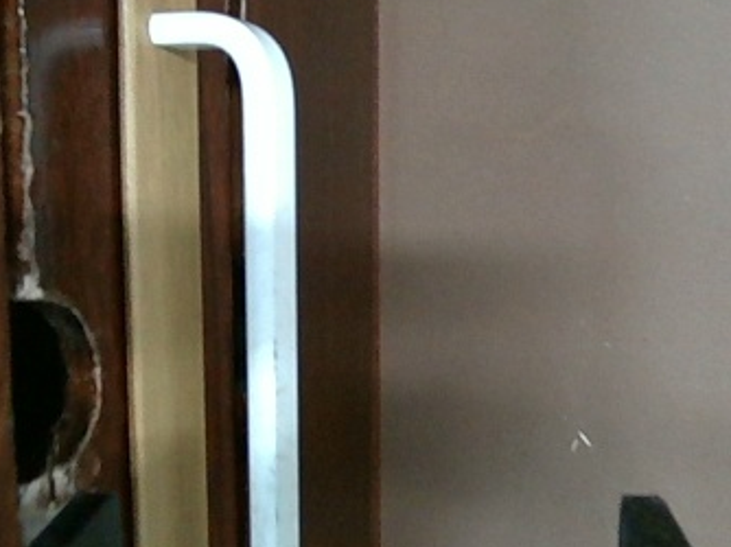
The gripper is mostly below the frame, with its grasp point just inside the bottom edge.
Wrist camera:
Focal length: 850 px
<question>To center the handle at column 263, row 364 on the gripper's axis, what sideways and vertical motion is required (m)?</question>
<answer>0.026m to the left and 0.026m up</answer>
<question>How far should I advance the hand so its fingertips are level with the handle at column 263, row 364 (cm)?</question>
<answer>roughly 3.2cm</answer>
